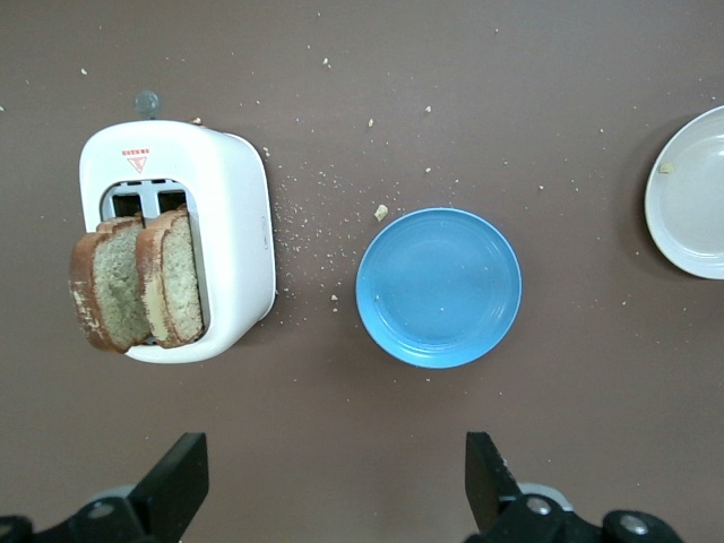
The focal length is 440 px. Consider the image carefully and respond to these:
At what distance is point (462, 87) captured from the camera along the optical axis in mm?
500

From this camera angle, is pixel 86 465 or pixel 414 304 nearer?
pixel 414 304

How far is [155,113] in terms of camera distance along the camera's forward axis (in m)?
0.392

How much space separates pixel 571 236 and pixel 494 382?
0.682 ft

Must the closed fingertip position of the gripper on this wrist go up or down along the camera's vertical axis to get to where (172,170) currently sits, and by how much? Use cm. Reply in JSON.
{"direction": "up", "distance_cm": 15.3}

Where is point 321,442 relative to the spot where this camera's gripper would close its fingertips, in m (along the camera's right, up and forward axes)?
(-0.050, -0.166, 0.435)

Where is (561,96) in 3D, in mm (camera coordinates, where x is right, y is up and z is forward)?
(224, 205, 497)

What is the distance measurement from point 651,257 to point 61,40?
74.5 centimetres

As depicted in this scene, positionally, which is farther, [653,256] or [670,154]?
[653,256]

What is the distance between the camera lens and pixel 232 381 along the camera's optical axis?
58.5cm

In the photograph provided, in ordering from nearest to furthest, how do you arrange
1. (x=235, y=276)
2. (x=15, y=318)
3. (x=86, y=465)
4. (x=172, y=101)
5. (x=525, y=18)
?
1. (x=235, y=276)
2. (x=525, y=18)
3. (x=172, y=101)
4. (x=15, y=318)
5. (x=86, y=465)

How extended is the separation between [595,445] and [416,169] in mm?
437

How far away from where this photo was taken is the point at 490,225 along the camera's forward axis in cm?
50.4

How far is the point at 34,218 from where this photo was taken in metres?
0.549

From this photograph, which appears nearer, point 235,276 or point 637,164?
point 235,276

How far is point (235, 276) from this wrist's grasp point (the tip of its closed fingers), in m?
0.277

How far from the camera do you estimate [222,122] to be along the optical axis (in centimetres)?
51.8

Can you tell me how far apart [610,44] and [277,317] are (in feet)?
1.647

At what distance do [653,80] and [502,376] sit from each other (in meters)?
0.387

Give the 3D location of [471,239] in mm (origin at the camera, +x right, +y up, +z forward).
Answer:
(125, 44, 522)

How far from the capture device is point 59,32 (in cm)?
50.4

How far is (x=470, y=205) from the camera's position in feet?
1.728

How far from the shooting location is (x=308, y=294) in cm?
55.6

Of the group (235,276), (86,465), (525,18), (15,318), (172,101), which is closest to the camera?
(235,276)

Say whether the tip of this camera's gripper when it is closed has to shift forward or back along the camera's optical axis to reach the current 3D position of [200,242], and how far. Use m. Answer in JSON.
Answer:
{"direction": "forward", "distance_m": 0.222}

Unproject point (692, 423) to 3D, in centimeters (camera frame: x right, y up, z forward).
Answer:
(43.0, -19.4, 57.2)

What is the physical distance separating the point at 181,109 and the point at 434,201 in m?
0.321
